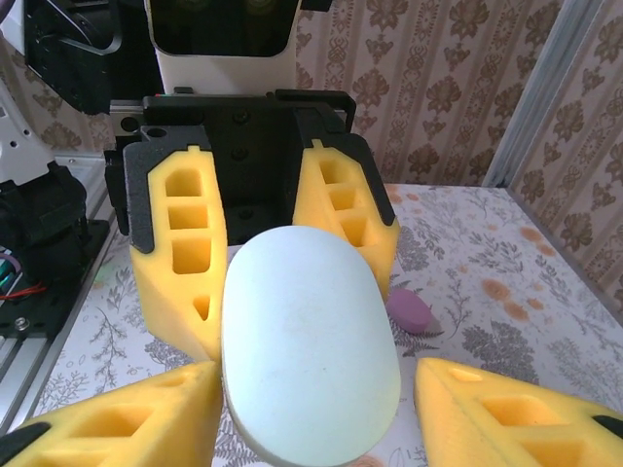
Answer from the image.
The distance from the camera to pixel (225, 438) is 13.9 inches.
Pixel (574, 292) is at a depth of 22.0 inches.
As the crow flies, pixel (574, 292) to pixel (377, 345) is 23.8 inches.
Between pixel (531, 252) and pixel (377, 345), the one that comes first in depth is pixel (377, 345).
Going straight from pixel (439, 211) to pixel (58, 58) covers 23.9 inches.
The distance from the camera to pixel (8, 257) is 19.5 inches.
